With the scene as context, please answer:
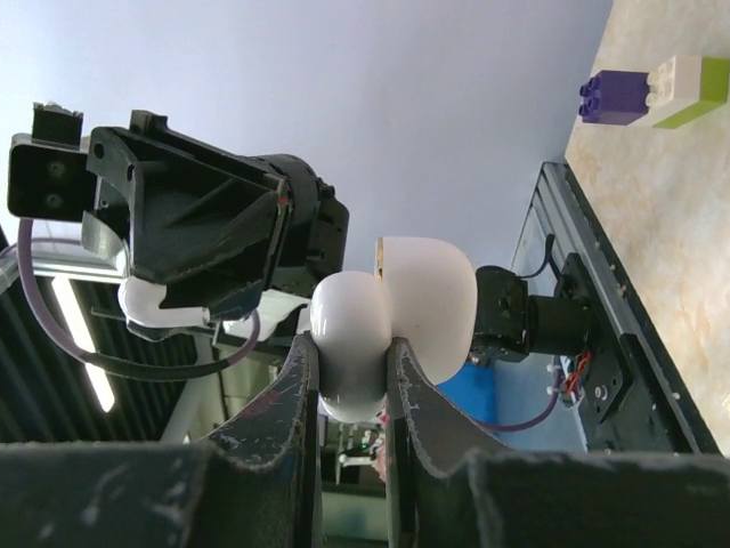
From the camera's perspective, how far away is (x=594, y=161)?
56.1 centimetres

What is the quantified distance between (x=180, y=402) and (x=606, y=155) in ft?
14.270

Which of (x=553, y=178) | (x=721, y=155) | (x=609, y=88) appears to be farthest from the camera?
(x=553, y=178)

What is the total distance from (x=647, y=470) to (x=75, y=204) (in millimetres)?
315

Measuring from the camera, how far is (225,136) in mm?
756

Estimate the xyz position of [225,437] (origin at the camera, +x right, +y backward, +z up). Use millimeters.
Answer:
(-22, -76, -25)

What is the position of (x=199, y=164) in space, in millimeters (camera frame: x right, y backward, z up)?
(-80, -239, 52)

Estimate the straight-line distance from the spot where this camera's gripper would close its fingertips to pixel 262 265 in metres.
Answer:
0.110

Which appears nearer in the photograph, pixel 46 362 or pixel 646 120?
pixel 646 120

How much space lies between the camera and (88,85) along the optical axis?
725mm

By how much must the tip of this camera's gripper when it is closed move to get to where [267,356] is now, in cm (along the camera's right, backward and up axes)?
(-11.4, -43.4, -7.6)

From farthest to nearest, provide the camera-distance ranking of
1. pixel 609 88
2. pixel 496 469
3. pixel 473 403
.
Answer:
1. pixel 473 403
2. pixel 609 88
3. pixel 496 469

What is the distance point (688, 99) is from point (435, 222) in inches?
19.26

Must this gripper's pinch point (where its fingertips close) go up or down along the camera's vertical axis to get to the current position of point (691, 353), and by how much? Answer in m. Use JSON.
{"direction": "down", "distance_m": 0.037}

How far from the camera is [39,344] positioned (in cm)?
290.2

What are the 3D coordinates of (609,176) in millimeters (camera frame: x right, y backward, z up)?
(260, -518, 104)

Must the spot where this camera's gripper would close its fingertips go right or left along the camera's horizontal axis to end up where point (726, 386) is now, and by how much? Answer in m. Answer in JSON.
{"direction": "right", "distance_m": 0.238}

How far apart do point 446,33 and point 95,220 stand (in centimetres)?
53.7

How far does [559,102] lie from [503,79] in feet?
0.284

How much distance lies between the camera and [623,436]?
0.431 metres

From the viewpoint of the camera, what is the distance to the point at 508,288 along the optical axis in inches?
19.55

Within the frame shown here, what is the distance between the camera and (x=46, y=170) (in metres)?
0.269

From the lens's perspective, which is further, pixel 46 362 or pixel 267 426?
pixel 46 362

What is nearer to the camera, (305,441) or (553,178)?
(305,441)

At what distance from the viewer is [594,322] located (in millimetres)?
496

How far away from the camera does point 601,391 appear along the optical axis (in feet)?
1.518

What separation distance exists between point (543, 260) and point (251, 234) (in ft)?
1.872
